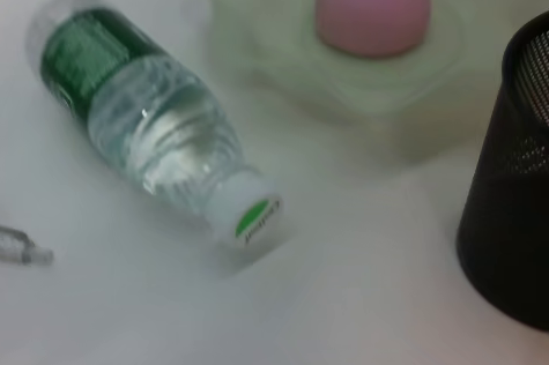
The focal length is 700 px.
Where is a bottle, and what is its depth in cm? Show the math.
Position in the image: (160, 127)
Edge pixels: (114, 166), (192, 73)
Apparent size = √((192 − 114)² + (166 − 73)²) = 121 px
True size ≈ 5.8 cm
Distance = focal length × true size / apparent size = 700 × 5.8 / 121 = 33.6 cm
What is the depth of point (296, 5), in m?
0.428
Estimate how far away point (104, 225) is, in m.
0.349
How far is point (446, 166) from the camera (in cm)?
34.8
